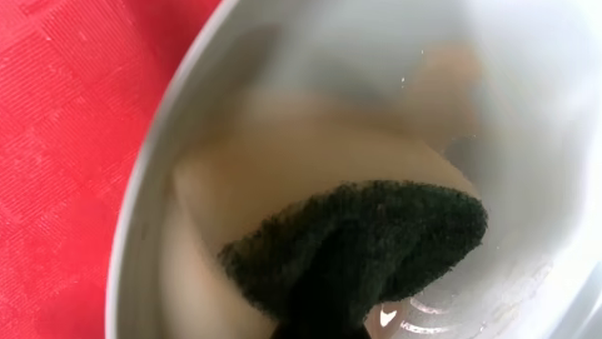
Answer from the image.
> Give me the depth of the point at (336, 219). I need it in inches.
about 2.8 in
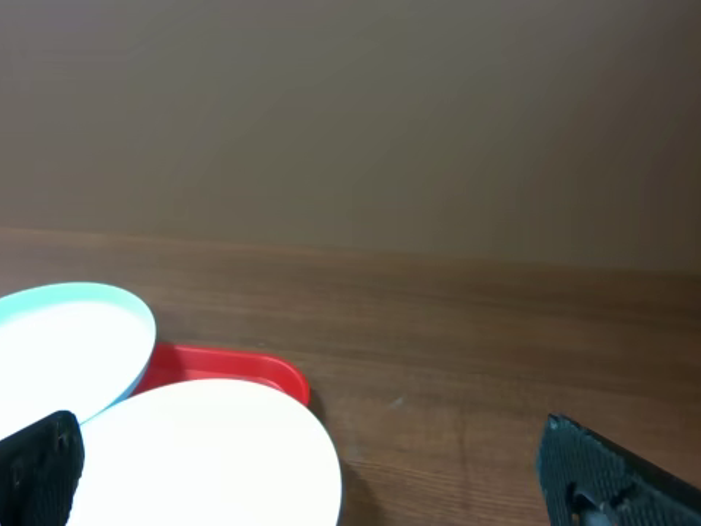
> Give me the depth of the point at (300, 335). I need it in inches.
about 17.5 in
